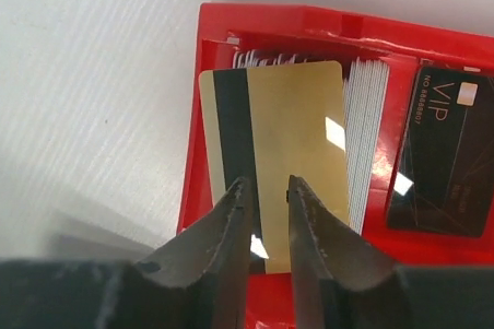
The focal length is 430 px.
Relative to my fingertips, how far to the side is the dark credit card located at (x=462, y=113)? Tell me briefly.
Roughly 9.9 centimetres to the right.

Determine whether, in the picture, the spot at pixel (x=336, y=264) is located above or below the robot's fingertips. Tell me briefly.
In the picture, the spot at pixel (x=336, y=264) is below the robot's fingertips.

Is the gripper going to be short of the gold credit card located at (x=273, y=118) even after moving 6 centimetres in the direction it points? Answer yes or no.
No.

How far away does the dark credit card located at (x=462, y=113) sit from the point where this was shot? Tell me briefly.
About 21.9 centimetres from the camera.

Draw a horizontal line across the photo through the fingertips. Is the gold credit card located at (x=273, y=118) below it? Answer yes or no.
No.

